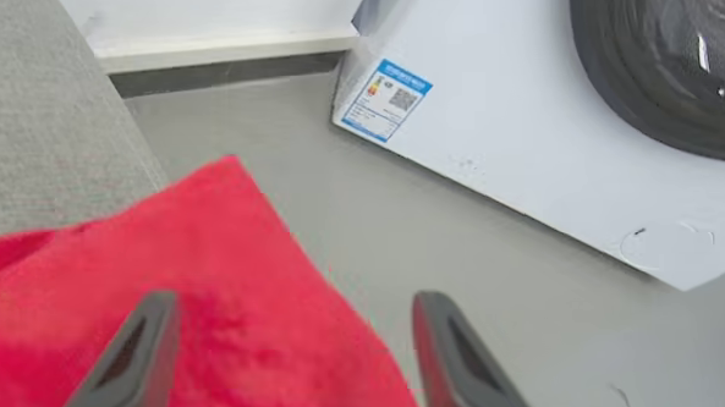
lens-to-spot at (x=34, y=108) distance (inches) = 7
lens-to-spot at (x=410, y=143) distance (inches) = 28
lens-to-spot at (x=232, y=87) distance (inches) = 27
lens-to-spot at (x=548, y=116) distance (inches) = 26
lens-to-spot at (x=393, y=36) distance (inches) = 25
lens-to-spot at (x=40, y=369) distance (inches) = 4
the spot at (x=526, y=128) camera distance (inches) = 27
